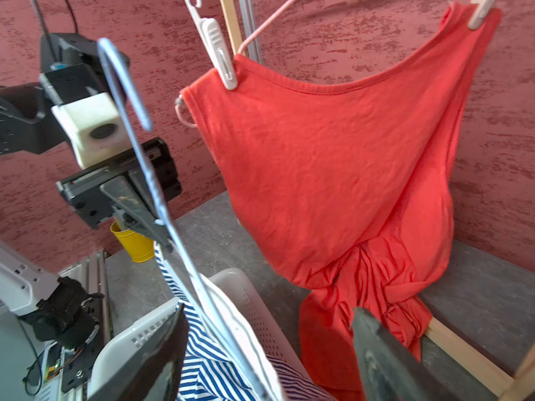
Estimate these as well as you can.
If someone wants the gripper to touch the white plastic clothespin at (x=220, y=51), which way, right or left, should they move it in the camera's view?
left

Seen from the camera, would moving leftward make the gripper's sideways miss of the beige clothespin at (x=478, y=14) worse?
yes

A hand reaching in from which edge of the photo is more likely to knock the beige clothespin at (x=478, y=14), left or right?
right

